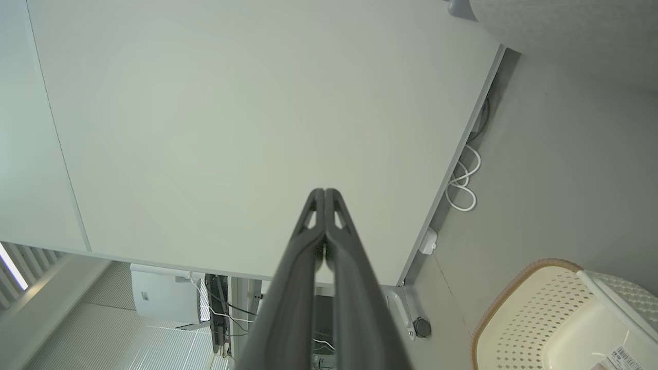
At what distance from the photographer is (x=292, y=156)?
746 mm

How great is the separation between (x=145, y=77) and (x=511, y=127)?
0.96m

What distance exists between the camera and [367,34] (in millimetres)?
602

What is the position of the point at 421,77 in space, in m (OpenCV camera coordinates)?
(0.248, -0.276, 0.651)

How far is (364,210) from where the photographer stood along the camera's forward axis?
846mm

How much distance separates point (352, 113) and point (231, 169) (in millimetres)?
398

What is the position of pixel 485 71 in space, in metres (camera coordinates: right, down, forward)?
(0.417, -0.295, 0.648)

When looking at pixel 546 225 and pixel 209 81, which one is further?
pixel 209 81

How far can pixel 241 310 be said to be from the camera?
4.116 feet

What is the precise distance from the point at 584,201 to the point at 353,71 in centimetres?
55.9

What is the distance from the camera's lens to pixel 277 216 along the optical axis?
846mm

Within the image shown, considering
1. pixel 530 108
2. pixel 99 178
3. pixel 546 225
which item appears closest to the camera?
pixel 546 225

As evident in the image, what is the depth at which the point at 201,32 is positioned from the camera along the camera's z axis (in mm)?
586

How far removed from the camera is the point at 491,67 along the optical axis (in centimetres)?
64.2

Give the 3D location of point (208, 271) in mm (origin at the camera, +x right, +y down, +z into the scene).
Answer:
(-456, 340, 957)

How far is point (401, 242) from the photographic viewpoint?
915mm

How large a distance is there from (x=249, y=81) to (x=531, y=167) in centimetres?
72.1

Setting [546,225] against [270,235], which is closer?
[546,225]

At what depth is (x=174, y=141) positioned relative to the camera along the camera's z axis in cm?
71.0

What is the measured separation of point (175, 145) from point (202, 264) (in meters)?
0.47

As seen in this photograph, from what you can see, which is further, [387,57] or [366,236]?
[366,236]

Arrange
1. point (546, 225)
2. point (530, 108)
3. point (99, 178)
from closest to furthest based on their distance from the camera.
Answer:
point (546, 225) → point (530, 108) → point (99, 178)

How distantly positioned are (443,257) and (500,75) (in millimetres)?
599
